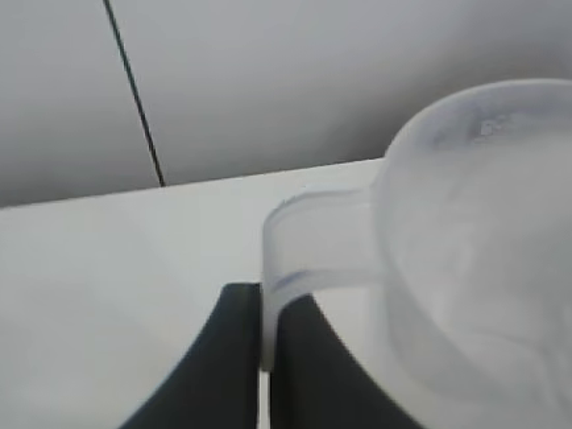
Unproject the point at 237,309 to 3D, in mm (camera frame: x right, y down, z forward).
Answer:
(-8, 15, 108)

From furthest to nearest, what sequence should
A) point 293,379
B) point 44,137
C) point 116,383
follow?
1. point 44,137
2. point 116,383
3. point 293,379

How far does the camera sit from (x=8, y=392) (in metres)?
0.34

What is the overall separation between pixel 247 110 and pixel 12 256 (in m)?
0.18

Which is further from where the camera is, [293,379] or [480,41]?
[480,41]

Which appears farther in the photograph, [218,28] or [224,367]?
[218,28]

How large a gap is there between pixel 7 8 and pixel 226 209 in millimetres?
169

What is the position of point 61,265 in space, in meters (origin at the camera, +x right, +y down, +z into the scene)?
(-0.126, 0.029, 0.384)

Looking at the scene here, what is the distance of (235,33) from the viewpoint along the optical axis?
41.7 cm

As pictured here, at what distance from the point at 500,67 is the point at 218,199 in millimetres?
222

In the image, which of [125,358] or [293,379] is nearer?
[293,379]

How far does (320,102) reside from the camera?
48.0cm

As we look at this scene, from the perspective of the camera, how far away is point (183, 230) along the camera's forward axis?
1.277 ft

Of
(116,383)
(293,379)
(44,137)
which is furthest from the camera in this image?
(44,137)

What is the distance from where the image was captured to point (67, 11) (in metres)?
0.39

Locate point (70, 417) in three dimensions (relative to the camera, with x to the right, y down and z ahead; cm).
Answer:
(-10.3, 9.6, 33.1)

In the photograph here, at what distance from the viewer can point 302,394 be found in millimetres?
85

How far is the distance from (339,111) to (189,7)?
143mm

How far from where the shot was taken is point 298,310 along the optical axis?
108mm

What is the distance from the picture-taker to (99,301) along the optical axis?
36.6 centimetres

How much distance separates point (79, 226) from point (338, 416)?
34.5cm

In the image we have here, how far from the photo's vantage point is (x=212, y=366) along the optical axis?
0.09 m

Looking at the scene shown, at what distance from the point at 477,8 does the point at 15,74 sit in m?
0.29
